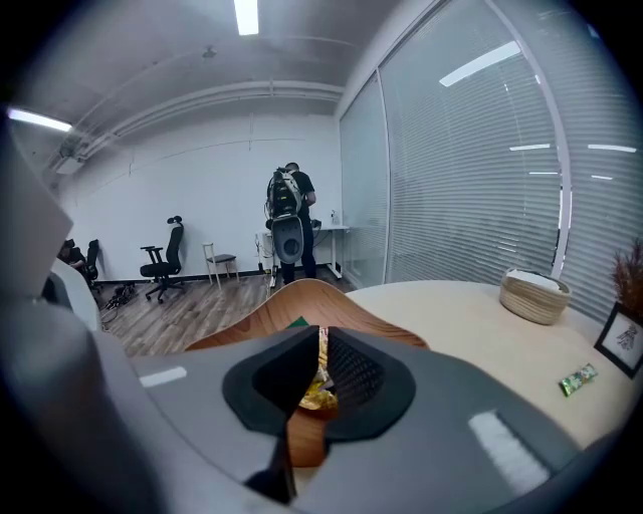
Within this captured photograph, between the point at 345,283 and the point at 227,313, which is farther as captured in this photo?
the point at 345,283

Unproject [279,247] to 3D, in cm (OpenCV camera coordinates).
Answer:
(-42.9, -5.2, 141.6)

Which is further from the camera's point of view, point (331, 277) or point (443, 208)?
point (331, 277)

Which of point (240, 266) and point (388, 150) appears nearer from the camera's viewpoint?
point (388, 150)

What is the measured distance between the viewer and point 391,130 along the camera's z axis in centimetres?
95.2

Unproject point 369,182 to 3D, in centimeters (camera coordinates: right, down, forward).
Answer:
(43.9, -69.9, 138.8)

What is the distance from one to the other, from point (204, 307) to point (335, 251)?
1861 mm

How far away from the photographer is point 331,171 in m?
2.069

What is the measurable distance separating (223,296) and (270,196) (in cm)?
133.9

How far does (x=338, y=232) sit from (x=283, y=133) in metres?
1.725

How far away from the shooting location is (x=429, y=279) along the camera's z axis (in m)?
0.834

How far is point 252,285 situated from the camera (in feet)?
6.387

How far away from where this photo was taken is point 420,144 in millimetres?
746

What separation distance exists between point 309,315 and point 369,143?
5.373 ft

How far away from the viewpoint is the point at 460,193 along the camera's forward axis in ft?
1.904

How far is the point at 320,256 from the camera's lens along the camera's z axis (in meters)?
2.321

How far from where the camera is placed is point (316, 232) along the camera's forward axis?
2.015 m

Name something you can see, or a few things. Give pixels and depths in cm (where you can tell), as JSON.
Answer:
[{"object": "bowl", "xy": [302, 301], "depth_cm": 25.6}, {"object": "yellow packet", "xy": [316, 395]}]
